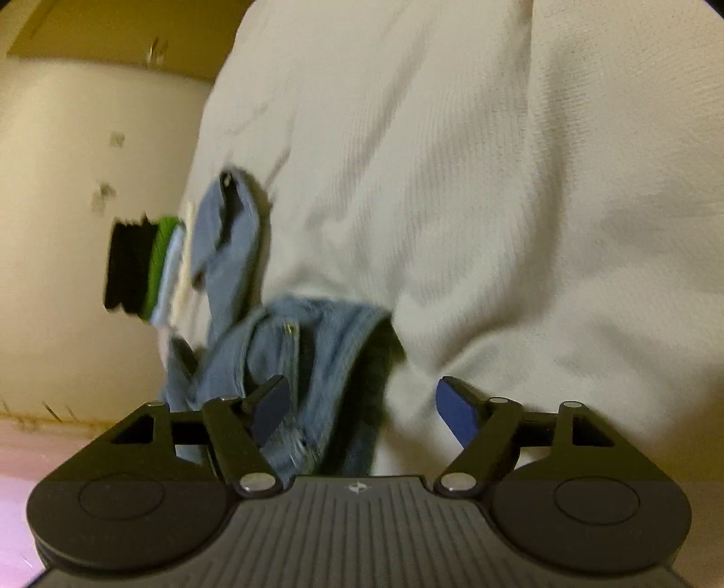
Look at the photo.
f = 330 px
Q: please estimate depth for pixel (x=573, y=324)
[centimetres]
A: 10.2cm.
Q: Pixel (x=493, y=254) closer than pixel (x=323, y=282)? Reply YES or NO.
A: YES.
Q: Distance from camera to pixel (x=276, y=153) minus distance to pixel (x=337, y=280): what is it, in centimetres?
A: 12.8cm.
Q: Find the depth of pixel (x=590, y=112). [centimetres]
A: 7.7cm.
Q: What distance separates pixel (x=354, y=253) from the camera, in centimetres?
A: 22.6cm.
Q: Q: distance between pixel (x=573, y=324) and pixel (x=590, y=112), in centimetres?
A: 7.4cm.
